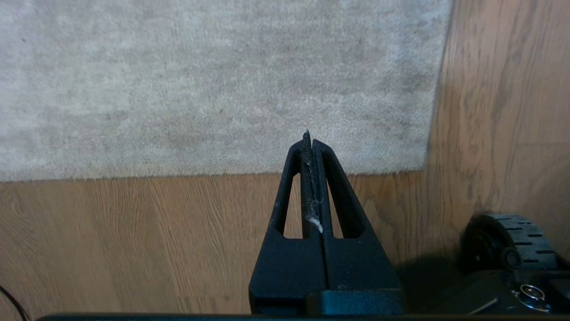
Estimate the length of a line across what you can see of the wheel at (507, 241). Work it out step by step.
Actual span ≈ 13.5 cm
Edges: (462, 244), (547, 240)
Span in pixels = √((547 - 462)² + (244 - 240)²) = 85 px
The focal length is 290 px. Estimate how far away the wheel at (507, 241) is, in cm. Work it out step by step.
Distance = focal length · actual span / span in pixels = 290 · 13.5 / 85 = 46.1 cm
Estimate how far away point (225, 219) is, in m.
0.55
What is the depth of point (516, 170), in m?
0.50
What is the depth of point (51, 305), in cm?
66.6
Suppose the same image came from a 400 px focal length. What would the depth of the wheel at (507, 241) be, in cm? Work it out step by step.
Distance = focal length · actual span / span in pixels = 400 · 13.5 / 85 = 63.5 cm
